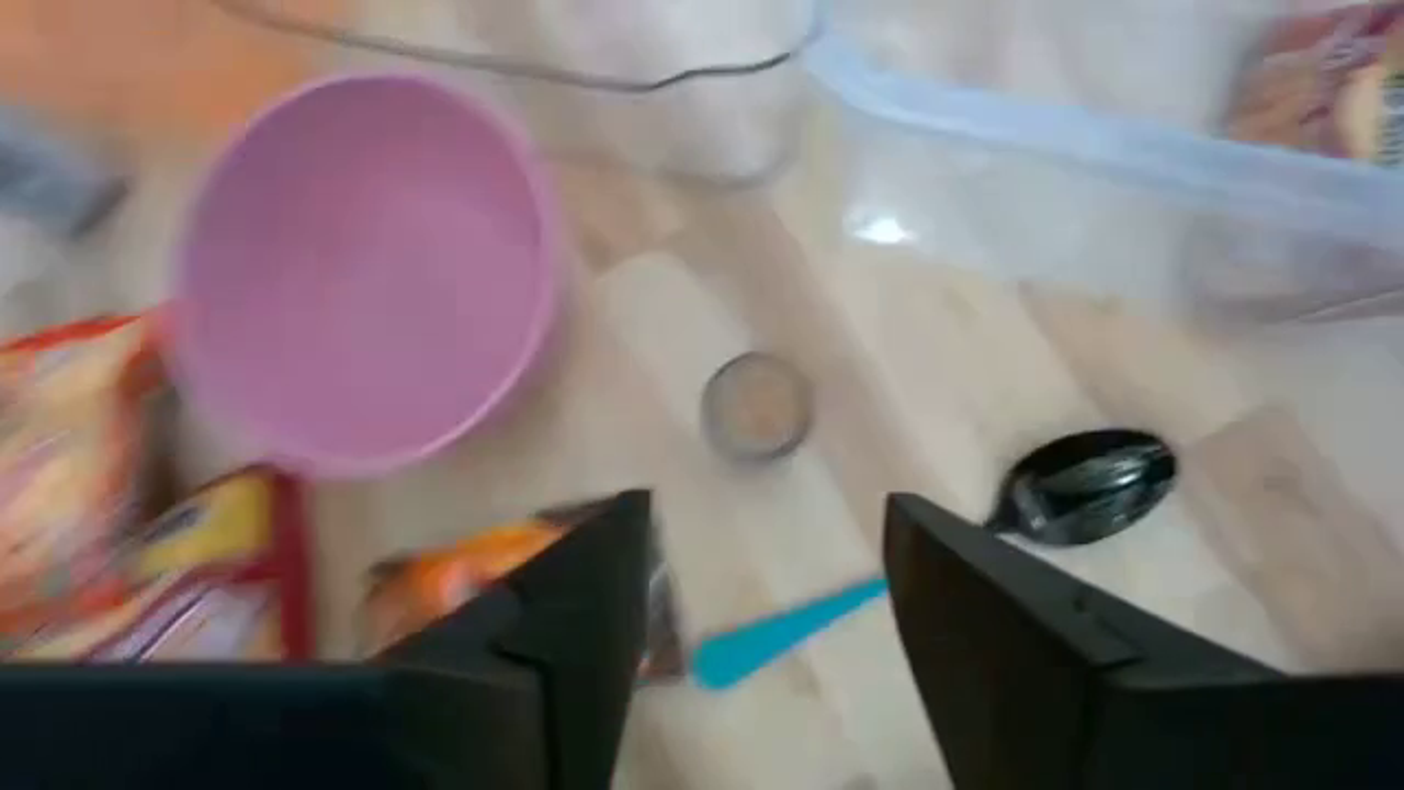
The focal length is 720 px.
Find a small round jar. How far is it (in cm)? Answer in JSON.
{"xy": [755, 407], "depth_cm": 30.7}
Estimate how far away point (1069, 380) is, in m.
0.296
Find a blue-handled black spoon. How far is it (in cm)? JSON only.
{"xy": [1089, 483], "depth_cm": 27.6}
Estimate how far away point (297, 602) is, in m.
0.295
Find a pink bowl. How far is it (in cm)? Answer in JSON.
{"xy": [360, 262], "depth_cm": 31.9}
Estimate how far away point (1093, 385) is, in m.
0.295
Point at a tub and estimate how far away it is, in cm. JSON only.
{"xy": [1141, 163], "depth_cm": 30.5}
